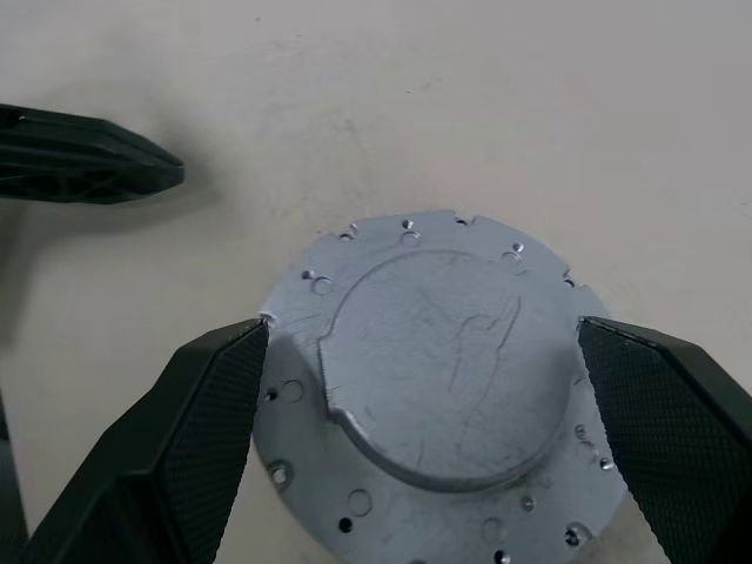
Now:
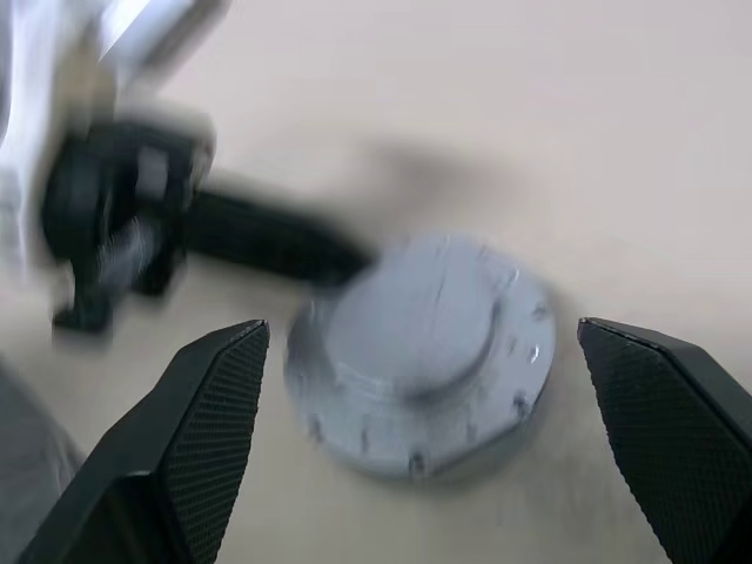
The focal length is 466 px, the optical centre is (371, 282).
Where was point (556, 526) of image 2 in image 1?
out of view
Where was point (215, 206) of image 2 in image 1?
moved
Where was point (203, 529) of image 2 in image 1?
on the gripper
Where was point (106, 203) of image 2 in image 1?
moved
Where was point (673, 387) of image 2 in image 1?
on the gripper
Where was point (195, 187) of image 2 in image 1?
moved
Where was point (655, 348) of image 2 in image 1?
on the gripper
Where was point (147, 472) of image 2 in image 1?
on the gripper
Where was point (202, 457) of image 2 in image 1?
on the gripper
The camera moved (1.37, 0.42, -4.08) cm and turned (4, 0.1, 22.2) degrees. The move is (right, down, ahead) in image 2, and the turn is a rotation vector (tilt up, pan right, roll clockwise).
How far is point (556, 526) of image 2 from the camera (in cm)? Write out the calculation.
Match in image 1: out of view, so can't triangulate
Depth by eye ≈ 13.8 cm
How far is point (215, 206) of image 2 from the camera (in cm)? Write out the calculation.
Match in image 1: it moved, so can't triangulate
Depth by eye ≈ 16.1 cm
